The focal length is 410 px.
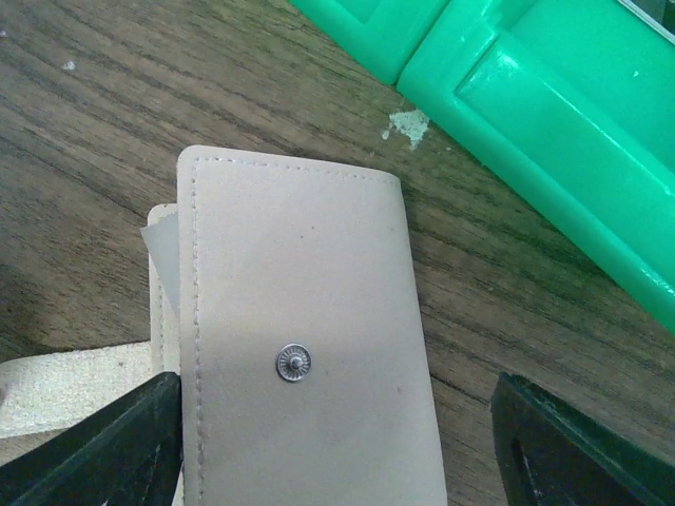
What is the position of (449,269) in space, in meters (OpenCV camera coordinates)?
(0.040, 0.006, 0.143)

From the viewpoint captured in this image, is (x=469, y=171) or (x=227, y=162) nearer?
(x=227, y=162)

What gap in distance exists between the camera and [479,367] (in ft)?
0.450

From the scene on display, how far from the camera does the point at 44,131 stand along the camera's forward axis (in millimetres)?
137

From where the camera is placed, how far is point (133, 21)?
14.8 cm

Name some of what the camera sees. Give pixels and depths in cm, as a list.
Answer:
- metal snap stud [293,364]: 9.8 cm

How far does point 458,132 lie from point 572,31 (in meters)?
0.092

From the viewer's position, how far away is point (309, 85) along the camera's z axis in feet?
0.493

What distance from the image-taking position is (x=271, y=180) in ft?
0.363

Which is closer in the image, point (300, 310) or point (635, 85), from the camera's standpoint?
point (300, 310)

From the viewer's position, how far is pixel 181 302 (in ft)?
0.301

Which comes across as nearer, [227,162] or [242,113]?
[227,162]

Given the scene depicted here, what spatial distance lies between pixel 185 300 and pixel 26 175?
3.43 inches

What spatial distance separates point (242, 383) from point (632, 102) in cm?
17.8

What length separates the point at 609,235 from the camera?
0.113 meters

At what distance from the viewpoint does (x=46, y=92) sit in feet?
0.457

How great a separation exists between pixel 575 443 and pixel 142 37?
17.3 cm

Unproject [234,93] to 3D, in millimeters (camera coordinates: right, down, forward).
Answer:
(-36, -57, 147)
